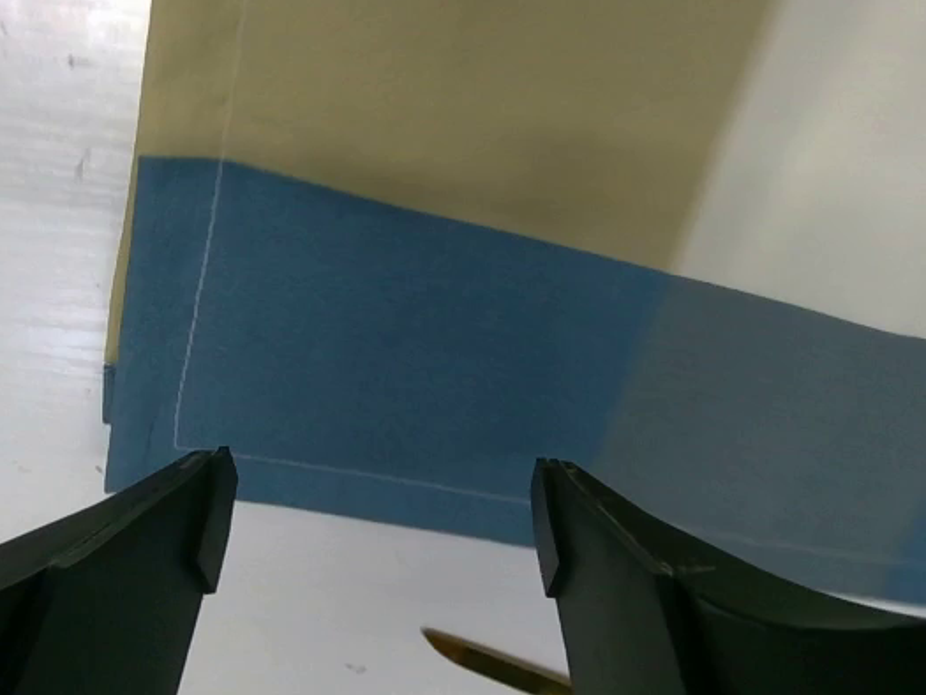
**Question:** How far should you strafe to line up with the gold-bladed knife?
[a] right 4.3 cm [b] left 4.3 cm
**Answer:** a

**Question:** how far is the gold-bladed knife in front of gripper along the direction its pointing
[a] 1.4 cm [b] 3.0 cm
**Answer:** a

